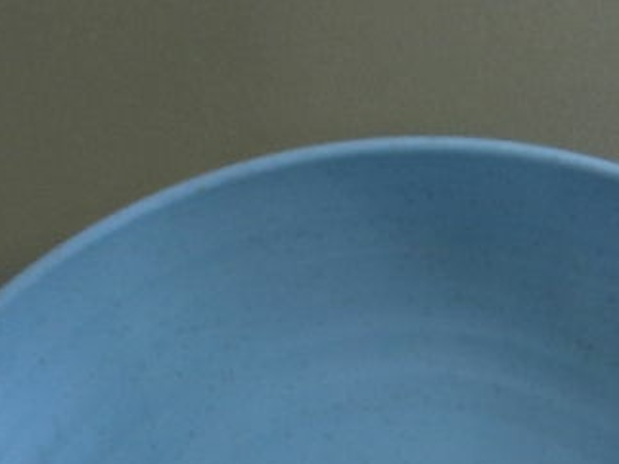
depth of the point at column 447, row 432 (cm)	16.7
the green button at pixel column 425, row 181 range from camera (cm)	not in the image
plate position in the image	column 347, row 440
